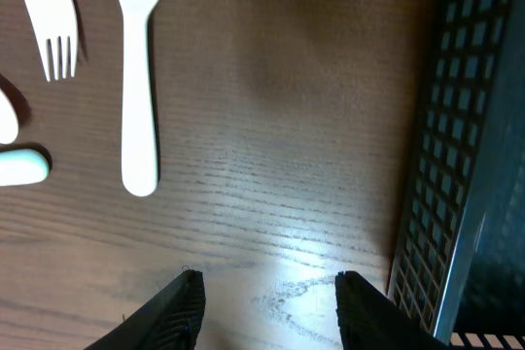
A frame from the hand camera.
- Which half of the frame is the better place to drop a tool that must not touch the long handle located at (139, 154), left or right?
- right
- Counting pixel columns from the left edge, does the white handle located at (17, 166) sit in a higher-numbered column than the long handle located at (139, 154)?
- no
